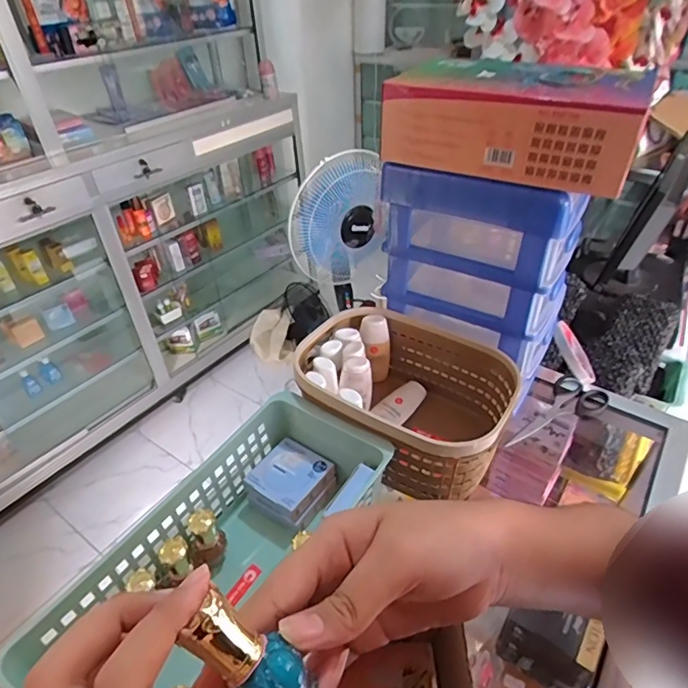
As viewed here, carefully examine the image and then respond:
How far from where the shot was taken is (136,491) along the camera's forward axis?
1674mm

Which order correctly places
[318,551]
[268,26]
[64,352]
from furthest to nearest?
[268,26] → [64,352] → [318,551]

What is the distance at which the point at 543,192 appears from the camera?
16.36 inches

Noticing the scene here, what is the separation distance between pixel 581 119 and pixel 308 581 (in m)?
0.369

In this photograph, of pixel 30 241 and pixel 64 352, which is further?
pixel 64 352

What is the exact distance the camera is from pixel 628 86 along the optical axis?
0.396 m

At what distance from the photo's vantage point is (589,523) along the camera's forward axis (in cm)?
33.5

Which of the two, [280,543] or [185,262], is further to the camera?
[185,262]

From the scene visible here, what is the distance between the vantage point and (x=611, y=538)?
1.101ft

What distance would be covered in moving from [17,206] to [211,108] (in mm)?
698

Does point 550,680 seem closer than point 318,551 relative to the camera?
No

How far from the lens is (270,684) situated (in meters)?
0.176

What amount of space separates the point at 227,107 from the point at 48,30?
21.74 inches

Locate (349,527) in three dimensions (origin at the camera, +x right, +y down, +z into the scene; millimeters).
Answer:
(2, 85, 227)

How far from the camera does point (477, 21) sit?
1.012 metres

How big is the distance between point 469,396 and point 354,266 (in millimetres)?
1046

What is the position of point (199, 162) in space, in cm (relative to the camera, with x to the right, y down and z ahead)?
(-52.2, -65.6, 176.2)

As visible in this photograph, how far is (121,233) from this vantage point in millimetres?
1642

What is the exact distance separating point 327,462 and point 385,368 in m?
0.166

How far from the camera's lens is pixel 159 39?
1.855 meters

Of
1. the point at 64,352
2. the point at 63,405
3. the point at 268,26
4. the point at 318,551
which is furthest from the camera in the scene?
the point at 268,26

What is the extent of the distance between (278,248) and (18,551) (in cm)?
142.9

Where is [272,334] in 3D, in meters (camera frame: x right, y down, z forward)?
(-0.314, -0.043, 2.158)
